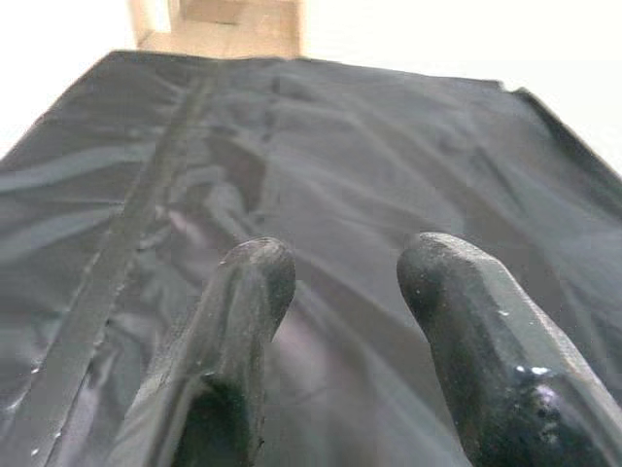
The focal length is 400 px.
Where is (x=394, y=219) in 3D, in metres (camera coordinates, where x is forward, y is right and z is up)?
(0.266, 0.054, 0.010)

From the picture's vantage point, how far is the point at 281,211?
259 millimetres

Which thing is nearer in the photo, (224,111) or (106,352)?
(106,352)

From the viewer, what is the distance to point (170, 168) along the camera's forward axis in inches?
11.20

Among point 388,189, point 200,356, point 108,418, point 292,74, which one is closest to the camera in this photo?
point 200,356

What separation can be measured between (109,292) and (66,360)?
1.49 inches

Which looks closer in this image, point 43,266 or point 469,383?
point 469,383

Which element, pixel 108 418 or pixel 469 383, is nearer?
pixel 469 383

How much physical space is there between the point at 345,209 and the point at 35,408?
0.191 metres

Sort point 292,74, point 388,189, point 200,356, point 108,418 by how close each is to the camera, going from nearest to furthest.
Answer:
1. point 200,356
2. point 108,418
3. point 388,189
4. point 292,74

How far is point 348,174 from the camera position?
0.297 m

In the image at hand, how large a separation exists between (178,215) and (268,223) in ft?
0.186

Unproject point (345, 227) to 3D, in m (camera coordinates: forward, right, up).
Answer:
(0.254, 0.021, 0.005)

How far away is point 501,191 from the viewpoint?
1.018 feet

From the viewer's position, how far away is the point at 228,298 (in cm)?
6.9

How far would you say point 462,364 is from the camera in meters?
0.068

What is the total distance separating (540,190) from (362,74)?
0.754 ft

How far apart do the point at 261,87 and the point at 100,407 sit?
31.9cm

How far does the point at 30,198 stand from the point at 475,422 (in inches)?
10.80

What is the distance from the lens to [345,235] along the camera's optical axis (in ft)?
0.813

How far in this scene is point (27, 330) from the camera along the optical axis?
0.183 metres

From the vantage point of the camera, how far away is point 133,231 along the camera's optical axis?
23.6 cm

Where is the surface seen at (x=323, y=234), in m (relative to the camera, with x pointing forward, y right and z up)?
(0.247, 0.006, 0.000)
